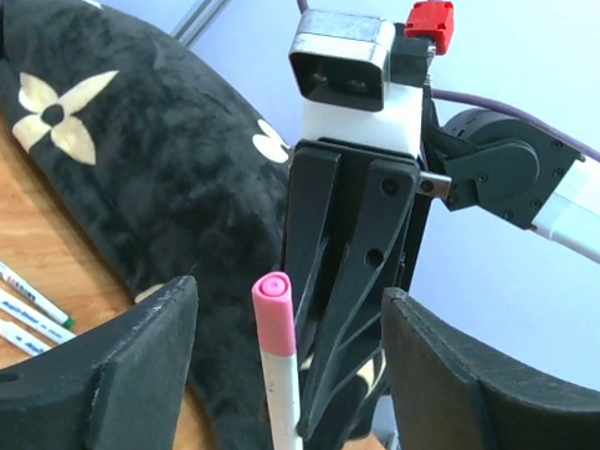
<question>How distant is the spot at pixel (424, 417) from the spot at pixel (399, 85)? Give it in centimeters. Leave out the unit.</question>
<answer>15.3</answer>
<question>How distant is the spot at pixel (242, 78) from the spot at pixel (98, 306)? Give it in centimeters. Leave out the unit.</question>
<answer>48.2</answer>
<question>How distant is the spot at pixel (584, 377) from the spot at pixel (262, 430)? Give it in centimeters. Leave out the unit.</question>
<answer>51.3</answer>
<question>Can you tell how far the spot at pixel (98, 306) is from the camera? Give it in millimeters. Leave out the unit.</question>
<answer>479</answer>
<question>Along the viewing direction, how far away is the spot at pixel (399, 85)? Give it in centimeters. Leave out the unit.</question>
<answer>21.5</answer>
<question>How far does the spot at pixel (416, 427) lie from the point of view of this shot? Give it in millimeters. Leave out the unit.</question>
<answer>107</answer>
